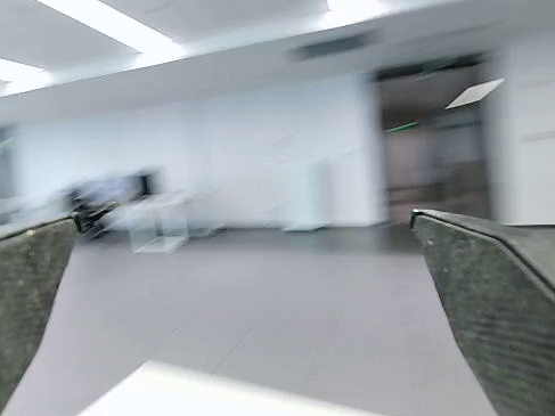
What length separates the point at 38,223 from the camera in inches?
3.19

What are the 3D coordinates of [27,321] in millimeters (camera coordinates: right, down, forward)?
(-58, 27, 79)

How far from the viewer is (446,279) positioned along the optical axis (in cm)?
8.6

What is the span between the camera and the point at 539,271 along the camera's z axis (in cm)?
6.5

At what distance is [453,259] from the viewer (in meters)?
0.082

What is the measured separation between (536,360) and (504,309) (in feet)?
0.034

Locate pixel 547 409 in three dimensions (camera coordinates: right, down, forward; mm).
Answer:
(53, 39, 68)

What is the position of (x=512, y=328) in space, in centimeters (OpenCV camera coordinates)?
(4.7, 2.4, 7.0)

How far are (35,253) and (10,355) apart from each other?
0.023m

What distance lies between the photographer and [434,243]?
0.089 meters

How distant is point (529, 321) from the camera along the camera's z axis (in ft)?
0.221

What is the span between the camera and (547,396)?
6.7 centimetres

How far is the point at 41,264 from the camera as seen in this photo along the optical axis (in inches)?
3.23

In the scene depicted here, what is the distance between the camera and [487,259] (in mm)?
73
